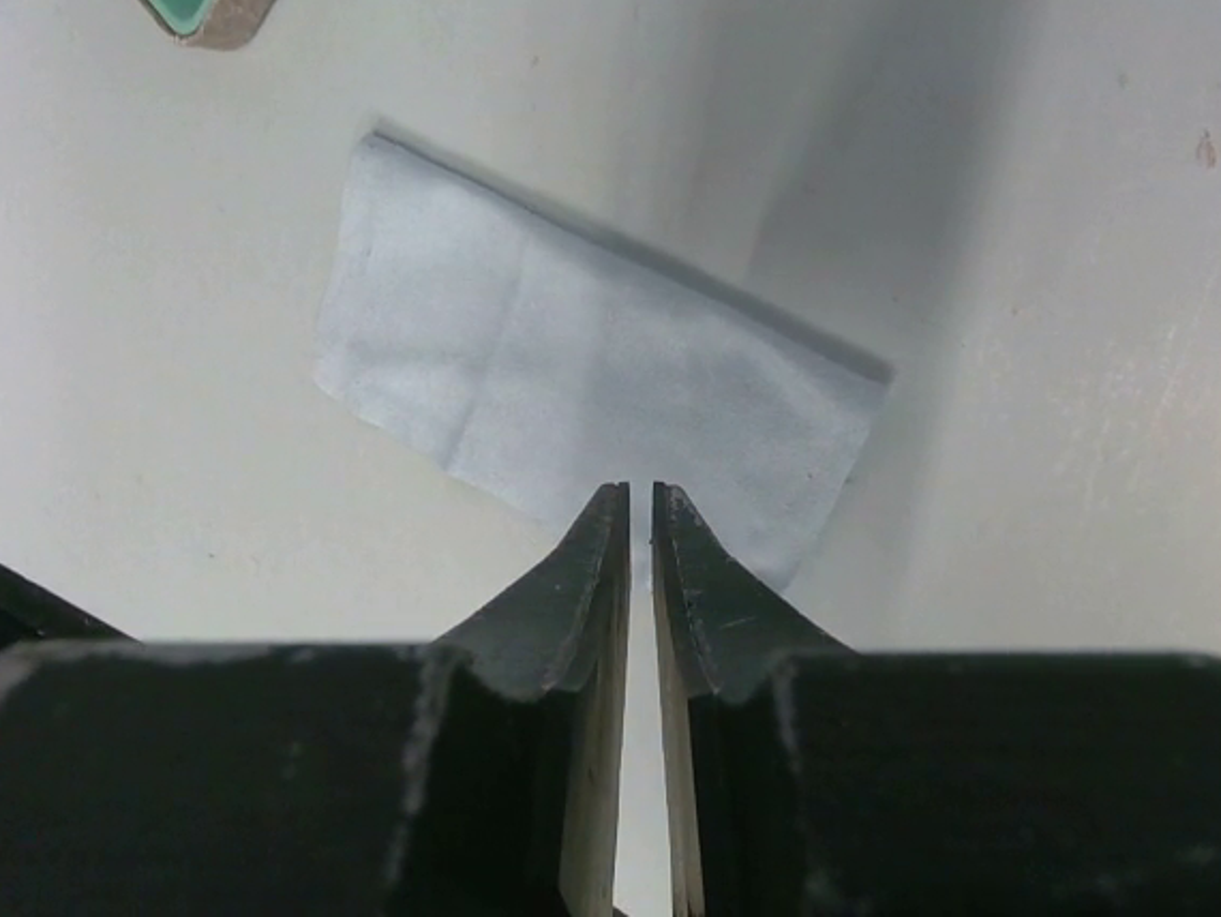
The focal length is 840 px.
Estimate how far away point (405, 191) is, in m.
0.20
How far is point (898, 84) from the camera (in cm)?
15.7
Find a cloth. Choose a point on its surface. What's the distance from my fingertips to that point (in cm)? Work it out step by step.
Where the fingertips would meet: pixel (639, 503), depth ~ 14.9 cm
Cloth: pixel (553, 369), depth ~ 19.5 cm
Ahead = object depth - fingertip depth = 19.5 - 14.9 = 4.6 cm
Right of the fingertips ~ -2.0 cm
Down from the fingertips ~ -2.6 cm
Distance = sqrt(ahead**2 + right**2 + down**2) = sqrt(4.6**2 + (-2.0)**2 + (-2.6)**2) = 5.6 cm
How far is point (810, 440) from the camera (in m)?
0.17
